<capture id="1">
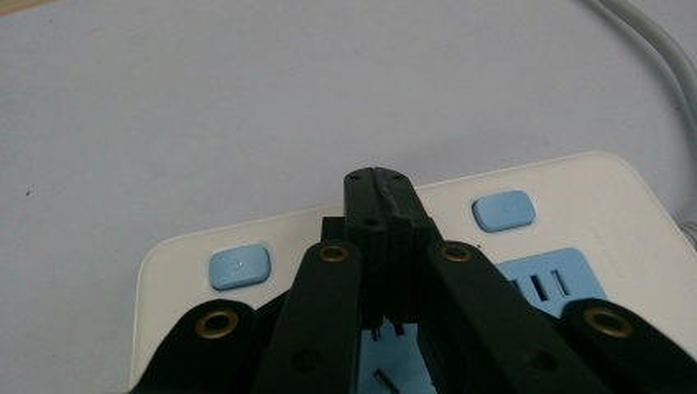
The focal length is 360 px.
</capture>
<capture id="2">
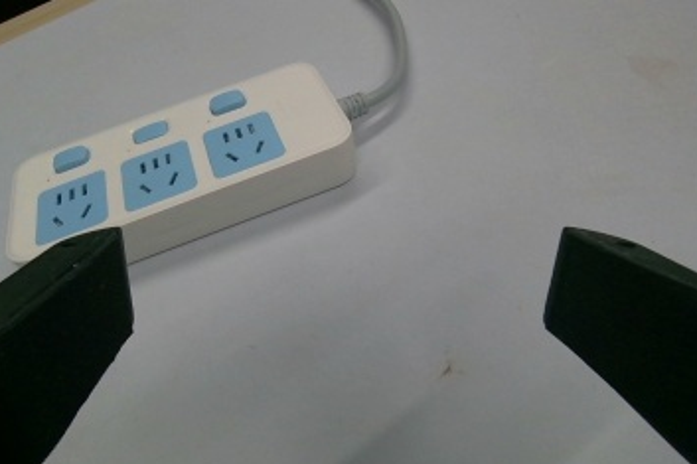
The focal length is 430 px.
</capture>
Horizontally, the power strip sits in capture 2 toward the left.
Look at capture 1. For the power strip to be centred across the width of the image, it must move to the left.
